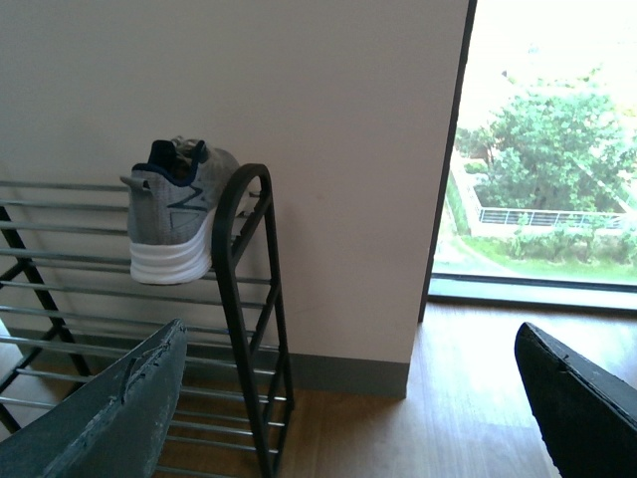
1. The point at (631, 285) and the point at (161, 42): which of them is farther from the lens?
The point at (631, 285)
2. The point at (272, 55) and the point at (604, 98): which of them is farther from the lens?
The point at (604, 98)
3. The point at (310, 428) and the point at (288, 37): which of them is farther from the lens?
The point at (310, 428)
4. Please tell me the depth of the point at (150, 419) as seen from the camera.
8.1 cm
